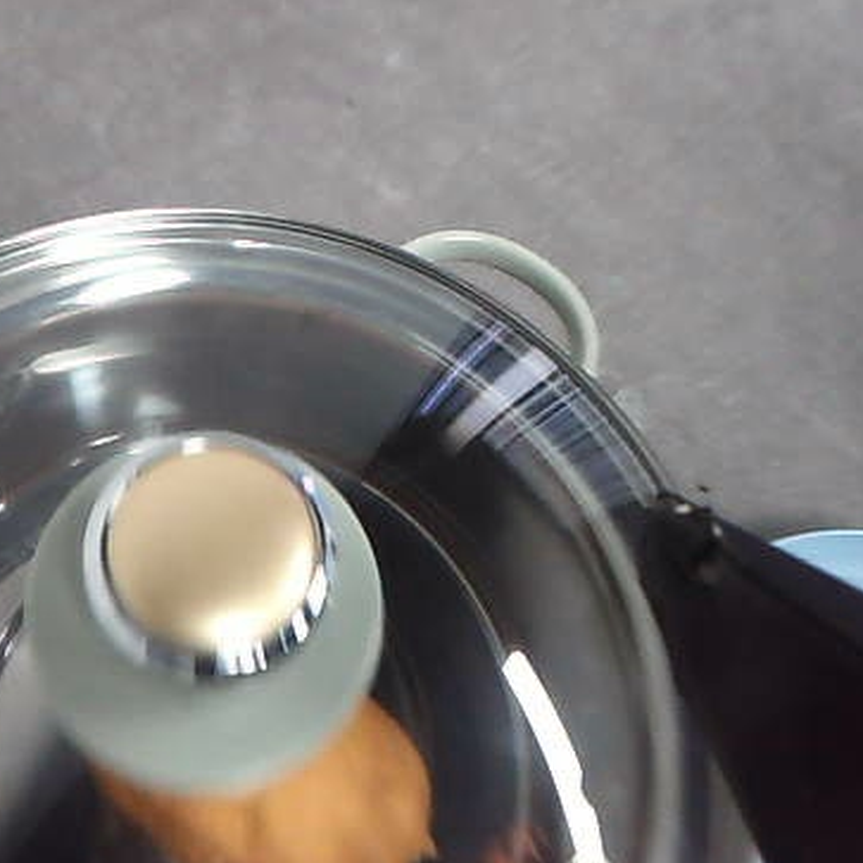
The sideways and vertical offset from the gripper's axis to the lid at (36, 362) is 2.7 inches to the left and 1.8 inches down.
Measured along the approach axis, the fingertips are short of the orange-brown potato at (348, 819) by 3.5 inches.
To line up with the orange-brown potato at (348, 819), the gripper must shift right.
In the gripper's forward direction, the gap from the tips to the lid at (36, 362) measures 6.3 inches.
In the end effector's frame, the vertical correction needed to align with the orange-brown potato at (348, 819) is 5.3 inches down.
